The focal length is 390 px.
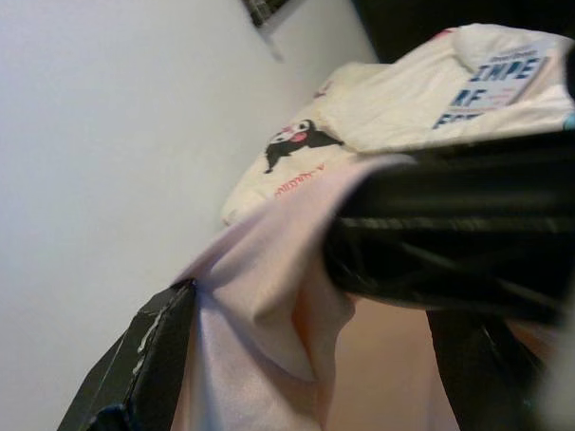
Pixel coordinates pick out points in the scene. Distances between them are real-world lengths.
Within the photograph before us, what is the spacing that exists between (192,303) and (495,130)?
0.538 meters

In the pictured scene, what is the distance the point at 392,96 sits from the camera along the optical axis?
35.10 inches

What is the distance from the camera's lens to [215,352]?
0.097 m

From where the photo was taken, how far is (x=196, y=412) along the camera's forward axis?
0.096 m

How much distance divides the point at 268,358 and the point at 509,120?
53.0 centimetres

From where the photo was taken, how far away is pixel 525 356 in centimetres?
6.9

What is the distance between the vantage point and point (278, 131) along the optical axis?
116.2 cm

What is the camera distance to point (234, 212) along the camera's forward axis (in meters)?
0.912

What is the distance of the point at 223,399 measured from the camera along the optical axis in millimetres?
96

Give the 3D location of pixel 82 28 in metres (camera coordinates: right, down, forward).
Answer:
(-0.427, -0.390, 0.791)

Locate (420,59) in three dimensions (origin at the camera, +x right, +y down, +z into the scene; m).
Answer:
(0.317, -0.371, 0.915)

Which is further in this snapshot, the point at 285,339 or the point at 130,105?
the point at 130,105

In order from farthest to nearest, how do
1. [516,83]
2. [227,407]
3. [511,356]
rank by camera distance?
[516,83] > [227,407] > [511,356]

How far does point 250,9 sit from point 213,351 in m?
1.189

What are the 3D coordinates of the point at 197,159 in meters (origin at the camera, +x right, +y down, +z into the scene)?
(-0.224, -0.141, 0.962)

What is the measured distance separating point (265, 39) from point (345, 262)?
118.7cm

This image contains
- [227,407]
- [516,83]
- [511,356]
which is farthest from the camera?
[516,83]

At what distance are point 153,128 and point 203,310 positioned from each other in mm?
864

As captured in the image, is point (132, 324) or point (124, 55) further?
point (124, 55)

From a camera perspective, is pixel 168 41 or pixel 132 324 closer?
pixel 132 324

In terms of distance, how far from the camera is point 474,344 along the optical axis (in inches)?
3.04

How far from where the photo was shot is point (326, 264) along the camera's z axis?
0.249 ft

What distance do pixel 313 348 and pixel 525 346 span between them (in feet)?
0.155
